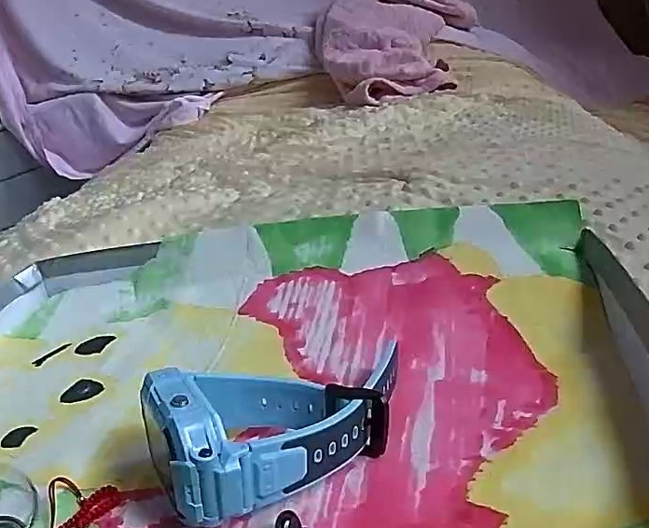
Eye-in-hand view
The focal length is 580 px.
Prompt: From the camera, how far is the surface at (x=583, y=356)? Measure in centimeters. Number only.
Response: 22.5

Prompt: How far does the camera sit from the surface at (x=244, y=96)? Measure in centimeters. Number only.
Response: 120.0

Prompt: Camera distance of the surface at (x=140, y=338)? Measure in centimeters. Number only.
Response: 29.3

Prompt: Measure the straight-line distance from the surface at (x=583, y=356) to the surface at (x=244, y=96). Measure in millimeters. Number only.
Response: 1087

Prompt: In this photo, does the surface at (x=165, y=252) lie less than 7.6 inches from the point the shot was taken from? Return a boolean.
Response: false

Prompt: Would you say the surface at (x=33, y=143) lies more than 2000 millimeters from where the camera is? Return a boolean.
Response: false

